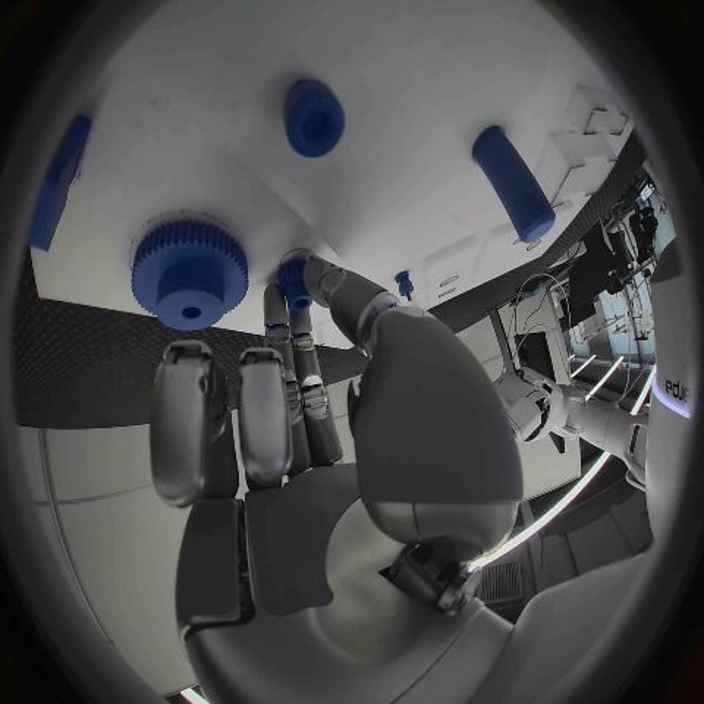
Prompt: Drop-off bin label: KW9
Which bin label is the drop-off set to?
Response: The drop-off bin label is KW9.

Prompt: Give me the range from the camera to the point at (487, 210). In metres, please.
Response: 0.114

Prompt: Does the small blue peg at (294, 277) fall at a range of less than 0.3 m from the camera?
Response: yes

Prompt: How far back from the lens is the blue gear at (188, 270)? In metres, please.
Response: 0.067

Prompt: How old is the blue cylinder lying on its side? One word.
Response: Unknown

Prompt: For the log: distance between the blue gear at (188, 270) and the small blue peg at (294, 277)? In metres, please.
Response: 0.061

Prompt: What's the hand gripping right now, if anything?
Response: a small blue ridged part

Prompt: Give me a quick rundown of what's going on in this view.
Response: A grey robotic hand is reaching toward a white surface with several blue parts on it, including a toothed gear and some cylindrical pieces. Its thumb and fingers are closed around a small blue part. Behind it there's another robot arm, with cables, equipment and strip lights in the background.

